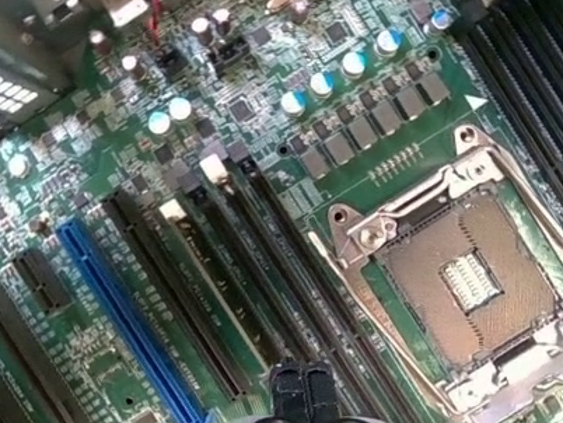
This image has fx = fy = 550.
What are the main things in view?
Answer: Green circuit board, processor socket, long slots, capacitors, black gripper jaws
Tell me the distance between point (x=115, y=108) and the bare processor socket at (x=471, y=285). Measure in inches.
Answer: approximately 5.9 inches
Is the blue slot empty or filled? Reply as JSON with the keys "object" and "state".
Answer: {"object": "blue slot", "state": "empty"}
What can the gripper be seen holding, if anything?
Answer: Nothing that can be seen
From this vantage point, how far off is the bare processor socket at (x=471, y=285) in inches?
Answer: approximately 8.3 inches
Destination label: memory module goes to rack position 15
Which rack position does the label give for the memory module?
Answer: Position 15
